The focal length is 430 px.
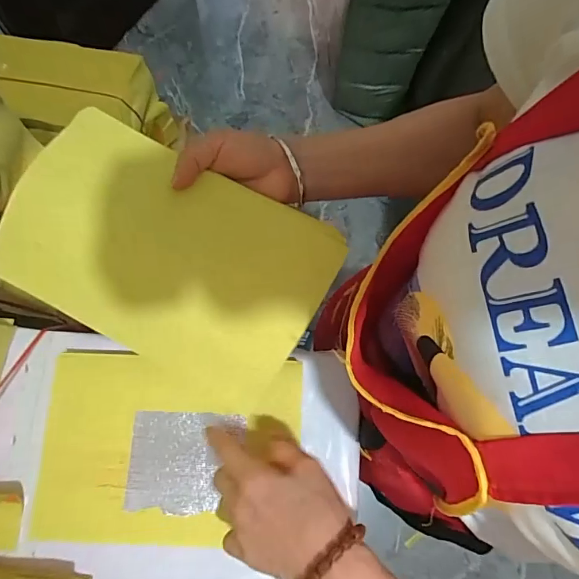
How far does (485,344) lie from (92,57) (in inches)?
47.92

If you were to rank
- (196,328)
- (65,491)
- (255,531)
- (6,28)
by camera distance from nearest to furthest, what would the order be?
(255,531) < (196,328) < (65,491) < (6,28)

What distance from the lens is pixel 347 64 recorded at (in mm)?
1313

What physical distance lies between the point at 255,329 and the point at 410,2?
1.142 m

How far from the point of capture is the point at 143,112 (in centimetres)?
121.7

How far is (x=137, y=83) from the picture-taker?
115.1 cm

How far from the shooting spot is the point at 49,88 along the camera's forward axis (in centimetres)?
106.4

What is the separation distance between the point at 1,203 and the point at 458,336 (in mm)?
616

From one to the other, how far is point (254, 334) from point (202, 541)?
19.5cm

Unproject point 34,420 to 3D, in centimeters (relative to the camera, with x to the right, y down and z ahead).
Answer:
(-26.0, 13.3, 42.0)

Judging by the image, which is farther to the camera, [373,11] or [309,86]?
[309,86]

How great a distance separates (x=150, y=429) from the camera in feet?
1.278

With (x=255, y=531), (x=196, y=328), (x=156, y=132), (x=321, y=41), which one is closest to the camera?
(x=255, y=531)

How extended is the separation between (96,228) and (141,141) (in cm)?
7.8

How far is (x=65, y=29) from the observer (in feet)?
5.128

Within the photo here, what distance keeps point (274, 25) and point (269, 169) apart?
5.486 feet

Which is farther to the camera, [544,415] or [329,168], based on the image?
[329,168]

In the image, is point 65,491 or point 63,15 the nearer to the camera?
point 65,491

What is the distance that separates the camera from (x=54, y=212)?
12.24 inches

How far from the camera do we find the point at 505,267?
0.618 feet

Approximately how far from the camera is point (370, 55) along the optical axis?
1281 mm

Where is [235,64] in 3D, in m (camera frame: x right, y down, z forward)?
(-0.210, -0.870, 1.660)

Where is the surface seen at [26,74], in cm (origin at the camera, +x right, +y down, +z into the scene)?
(-65.4, -53.2, 103.9)
